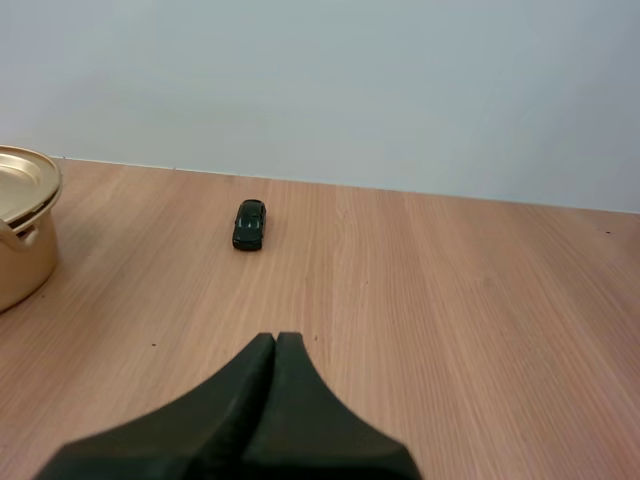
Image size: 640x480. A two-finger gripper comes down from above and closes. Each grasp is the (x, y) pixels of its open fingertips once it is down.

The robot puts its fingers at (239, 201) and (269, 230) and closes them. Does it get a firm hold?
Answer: No

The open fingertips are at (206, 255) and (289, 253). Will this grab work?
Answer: No

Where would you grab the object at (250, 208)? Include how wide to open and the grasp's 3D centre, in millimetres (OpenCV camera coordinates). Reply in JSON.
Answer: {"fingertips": [[225, 227], [275, 231]], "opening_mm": 49, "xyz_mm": [-70, -14, 380]}

